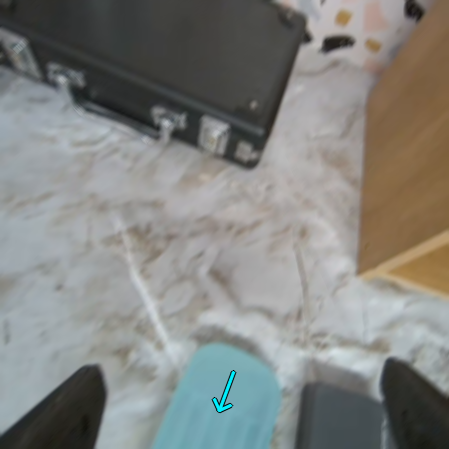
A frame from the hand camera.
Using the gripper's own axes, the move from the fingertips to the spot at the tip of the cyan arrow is 0.017 metres left, 0.126 metres down and 0.065 metres forward.
